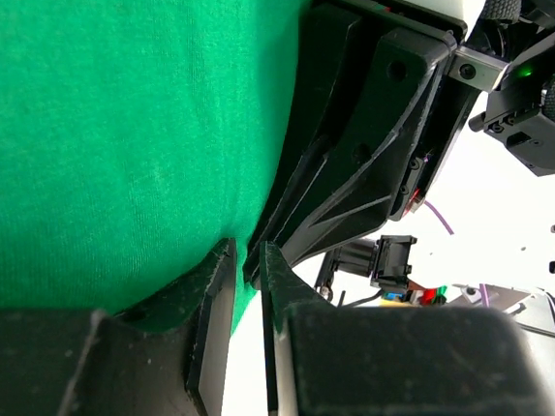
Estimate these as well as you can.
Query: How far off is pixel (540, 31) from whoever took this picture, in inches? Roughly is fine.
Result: 8 inches
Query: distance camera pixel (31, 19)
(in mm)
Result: 64 millimeters
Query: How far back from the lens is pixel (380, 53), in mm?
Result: 134 millimeters
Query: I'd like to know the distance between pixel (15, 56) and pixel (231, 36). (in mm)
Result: 66 millimeters
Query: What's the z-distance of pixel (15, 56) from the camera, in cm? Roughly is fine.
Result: 6 centimeters
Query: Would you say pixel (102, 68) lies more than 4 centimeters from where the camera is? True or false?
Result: true
